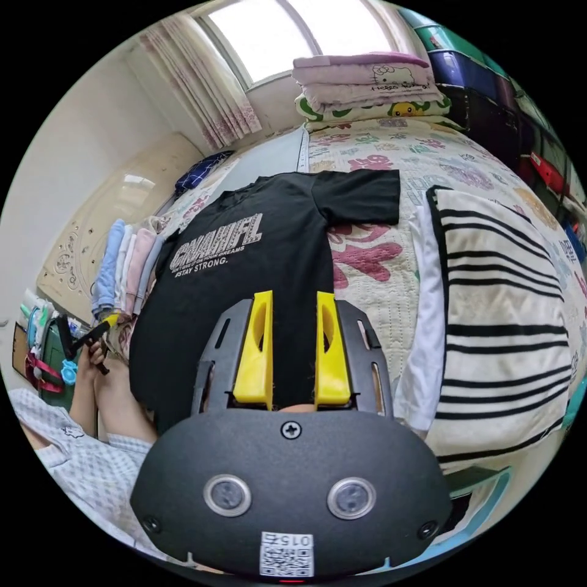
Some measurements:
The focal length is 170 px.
<question>Under 20 cm from the camera, the surface at [296, 236]?</question>
<answer>No.</answer>
<question>Next, the distance between the surface at [308, 154] and the surface at [243, 280].</question>
<answer>76.7 cm.</answer>
<question>which one closer to camera, the surface at [320, 217] or the surface at [420, 213]?</question>
<answer>The surface at [420, 213].</answer>
<question>I'd like to know the distance between the surface at [400, 365] and the surface at [320, 217].</question>
<answer>36.2 cm.</answer>
